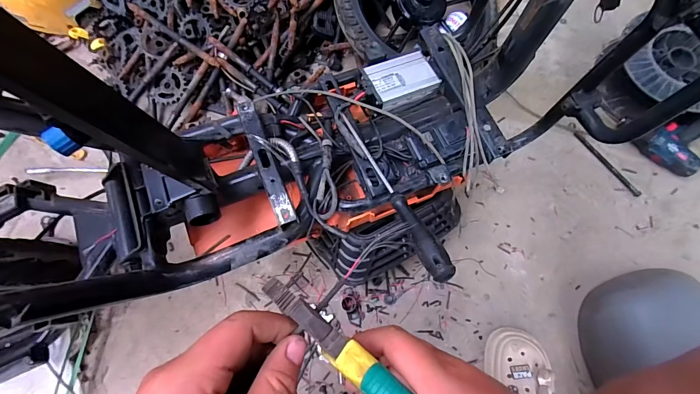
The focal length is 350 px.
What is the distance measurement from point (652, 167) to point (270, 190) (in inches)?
35.64

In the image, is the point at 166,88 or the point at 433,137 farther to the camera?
the point at 166,88

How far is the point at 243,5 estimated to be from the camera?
84.4cm

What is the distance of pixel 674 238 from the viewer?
0.760m

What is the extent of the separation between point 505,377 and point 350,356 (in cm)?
54.6

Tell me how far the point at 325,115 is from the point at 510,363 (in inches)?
21.56

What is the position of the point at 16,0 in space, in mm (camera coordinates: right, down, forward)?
(-803, -474, 885)

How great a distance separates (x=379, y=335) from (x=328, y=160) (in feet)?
0.911

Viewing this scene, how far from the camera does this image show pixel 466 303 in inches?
28.09

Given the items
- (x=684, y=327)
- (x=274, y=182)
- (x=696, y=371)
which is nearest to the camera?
(x=696, y=371)

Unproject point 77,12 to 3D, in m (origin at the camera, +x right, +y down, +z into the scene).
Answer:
(-0.715, -0.488, 0.959)

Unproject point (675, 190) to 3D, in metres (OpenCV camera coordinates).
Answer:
(0.776, -0.016, 0.792)

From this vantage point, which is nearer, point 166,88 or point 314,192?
point 314,192

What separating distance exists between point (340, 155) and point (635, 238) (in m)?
0.727

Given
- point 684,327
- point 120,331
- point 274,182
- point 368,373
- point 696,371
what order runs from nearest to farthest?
point 368,373
point 696,371
point 274,182
point 684,327
point 120,331

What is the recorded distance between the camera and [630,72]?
0.752 metres

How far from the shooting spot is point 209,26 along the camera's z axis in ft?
2.783

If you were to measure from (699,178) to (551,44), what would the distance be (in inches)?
19.11

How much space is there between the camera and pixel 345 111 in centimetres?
50.4

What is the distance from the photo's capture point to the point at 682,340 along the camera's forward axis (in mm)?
572

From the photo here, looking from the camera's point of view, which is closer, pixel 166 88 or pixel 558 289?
pixel 558 289

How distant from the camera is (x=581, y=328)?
27.57 inches

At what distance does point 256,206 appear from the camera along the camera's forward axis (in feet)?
1.823
